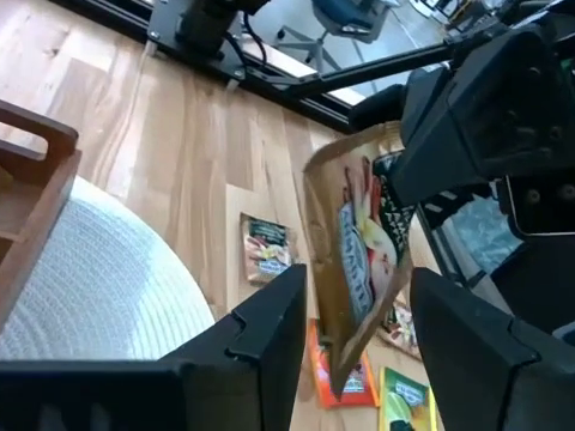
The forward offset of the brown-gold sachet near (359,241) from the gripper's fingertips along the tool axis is 3.2 centimetres.
